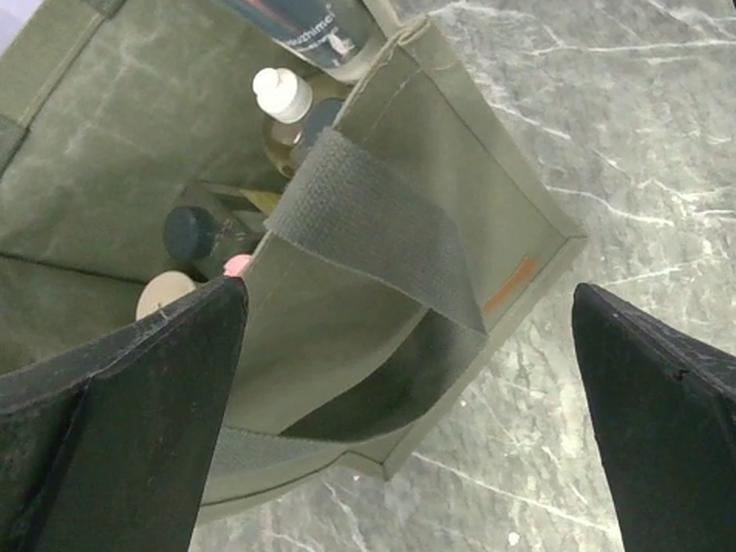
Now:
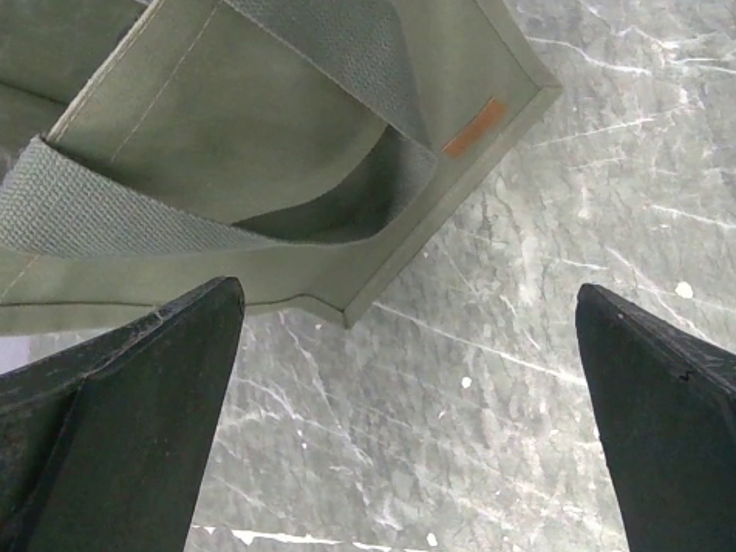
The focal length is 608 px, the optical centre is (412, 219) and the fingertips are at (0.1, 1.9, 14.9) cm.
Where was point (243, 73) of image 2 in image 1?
[317, 293]
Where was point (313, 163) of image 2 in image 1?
[370, 345]
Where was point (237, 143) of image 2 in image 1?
[306, 346]
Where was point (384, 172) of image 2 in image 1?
[433, 346]
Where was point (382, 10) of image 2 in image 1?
[445, 225]
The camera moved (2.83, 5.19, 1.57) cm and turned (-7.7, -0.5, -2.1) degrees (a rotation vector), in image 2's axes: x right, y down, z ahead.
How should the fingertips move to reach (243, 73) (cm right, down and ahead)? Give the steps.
Match in image 1: (317, 293)
Lens distortion: small
Corrected for the turn = (317, 293) rotated by (7.7, 0.5, 2.1) degrees = (322, 208)
Parallax in y = 208 − 73 = 135 px
Pixels from centre = 208 − 219 = -11 px
Depth = (focal length × move down − pixels from centre × move ahead) / parallax = (608 × 5.19 − (-11) × 1.57) / 135 = (3155.52 − (-17.27)) / 135 = 3172.79 / 135 = 23.5 cm
Right of the camera = (x − centre x) × depth / focal length = (243 − 412) × 23.5 / 608 = -6.5 cm
Down from the camera = (y − centre y) × depth / focal length = (73 − 219) × 23.5 / 608 = -5.6 cm
From the fingertips = (right, down, depth) − fingertips = (-6.5, -5.6, 23.5) − (0.1, 1.9, 14.9) = (-6.6, -7.5, 8.6) cm
If I closed now, would that point be between the fingertips? no
